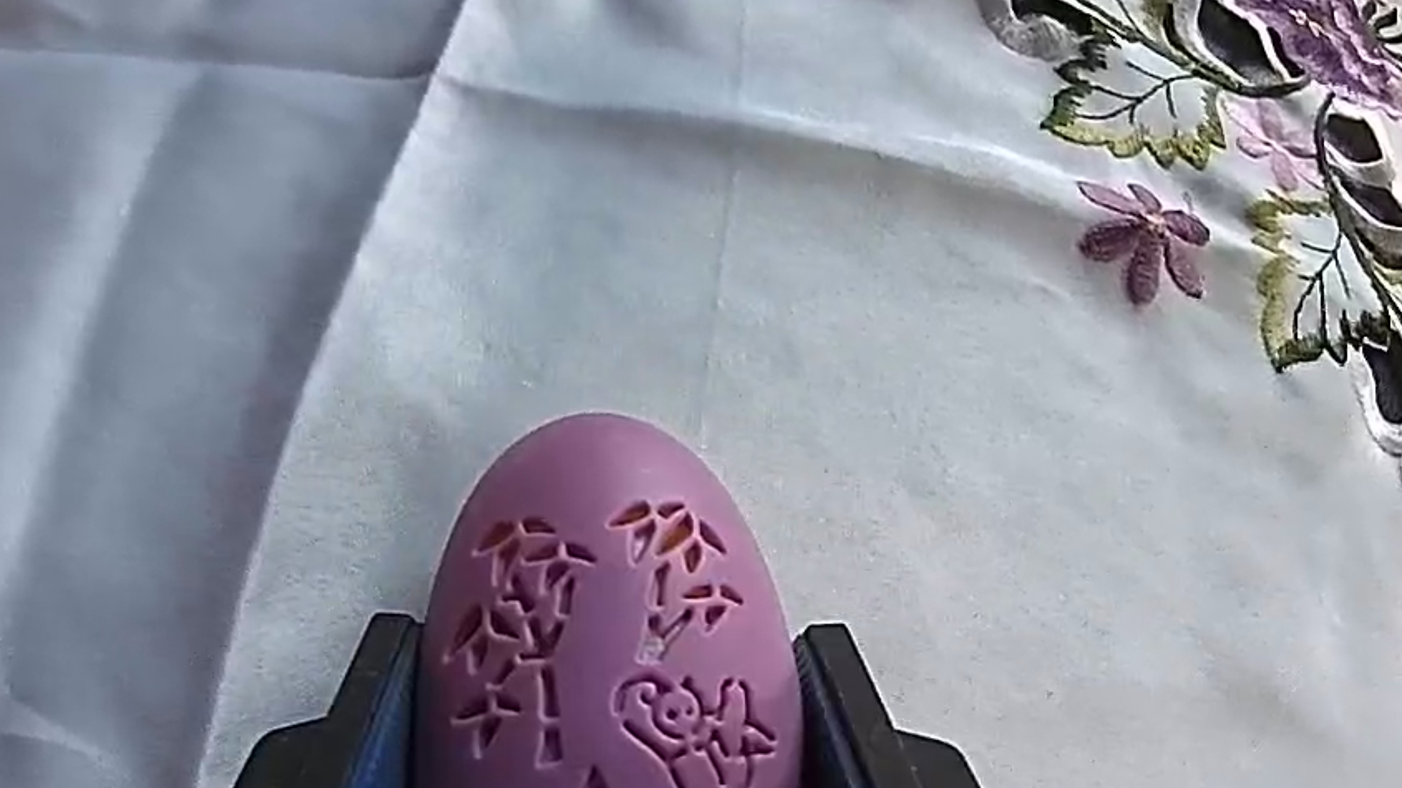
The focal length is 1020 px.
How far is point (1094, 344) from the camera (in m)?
0.155
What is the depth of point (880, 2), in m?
0.188
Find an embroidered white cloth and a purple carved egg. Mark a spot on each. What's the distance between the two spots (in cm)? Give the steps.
Embroidered white cloth: pixel (175, 83), depth ≈ 16.2 cm
Purple carved egg: pixel (608, 772), depth ≈ 9.2 cm
Difference in the image plane ≈ 11.6 cm
Depth difference = 16.2 - 9.2 = 7.0 cm
Total distance = √(difference in the image plane² + depth difference²) = √(11.6² + 7.0²) = 13.5 cm
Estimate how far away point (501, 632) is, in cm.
10.0
